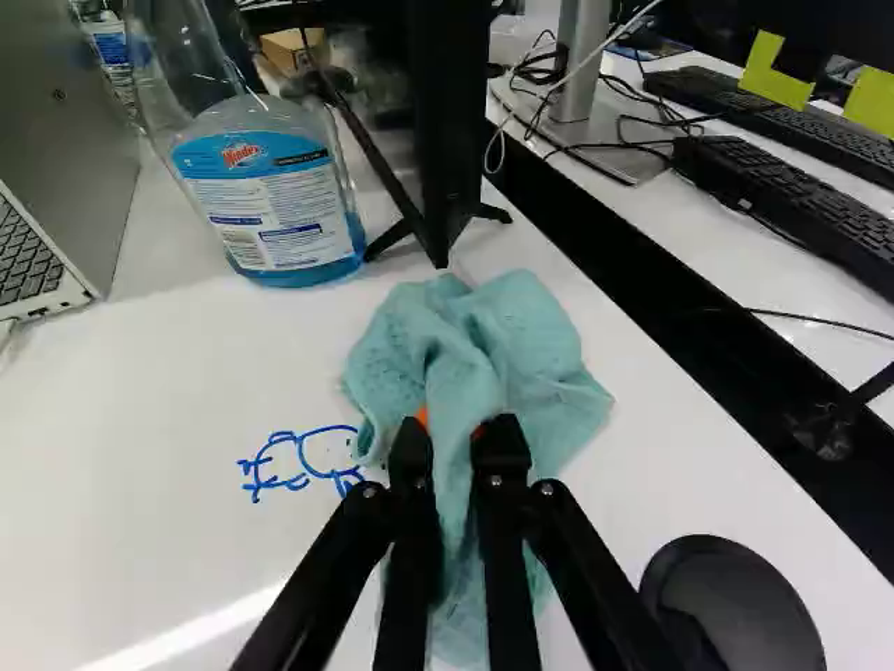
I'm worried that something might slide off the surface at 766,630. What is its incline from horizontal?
1°.
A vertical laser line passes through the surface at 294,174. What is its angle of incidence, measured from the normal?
88°.
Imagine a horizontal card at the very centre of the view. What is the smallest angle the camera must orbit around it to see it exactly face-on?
38°.
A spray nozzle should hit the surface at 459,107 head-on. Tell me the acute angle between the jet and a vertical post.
90°.
